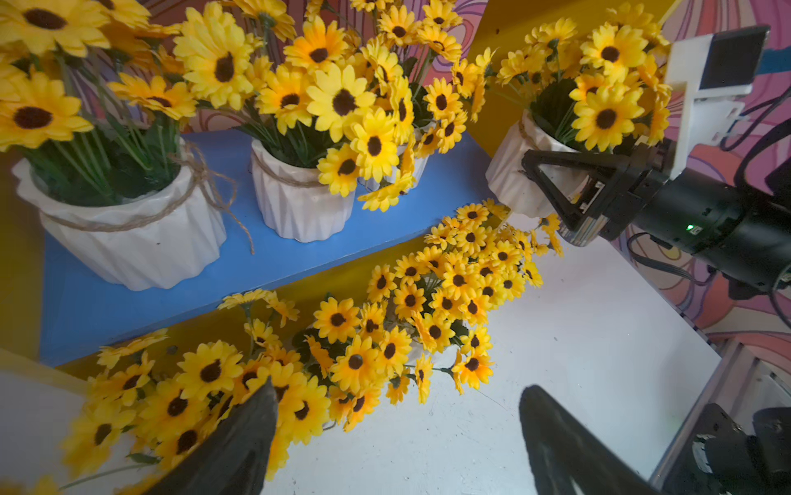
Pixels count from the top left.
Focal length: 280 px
Query: Should the camera pan right to bring the sunflower pot seen at (157, 253) to the centre of the shot?
Result: no
Query: If this photo were printed on thin paper and viewed from the front, which side would the sunflower pot seen at (157, 253) be on, right or left?
Result: left
